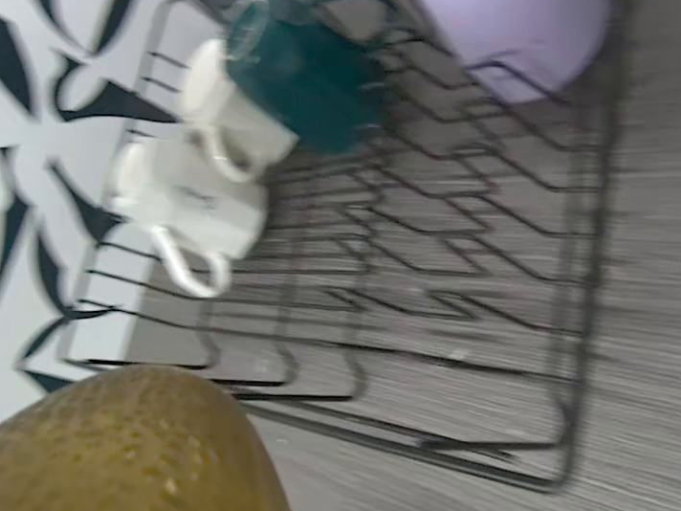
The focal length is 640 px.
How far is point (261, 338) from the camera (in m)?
0.541
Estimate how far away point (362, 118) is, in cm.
47.0
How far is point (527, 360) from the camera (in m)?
0.374
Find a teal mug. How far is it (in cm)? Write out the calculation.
Pixel: (298, 68)
Endpoints: (227, 71), (384, 71)
Size in the image = 384 - 227 = 157 px
Real size: about 11.2 cm
Depth = focal length * real size / size in the image = 640 * 11.2 / 157 = 45.7 cm
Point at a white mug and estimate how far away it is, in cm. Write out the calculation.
Pixel: (241, 132)
Endpoints: (188, 65), (267, 166)
Size in the image = sqrt((267 - 188)^2 + (166 - 65)^2) = 128 px
Real size: about 10.6 cm
Depth = focal length * real size / size in the image = 640 * 10.6 / 128 = 53.0 cm
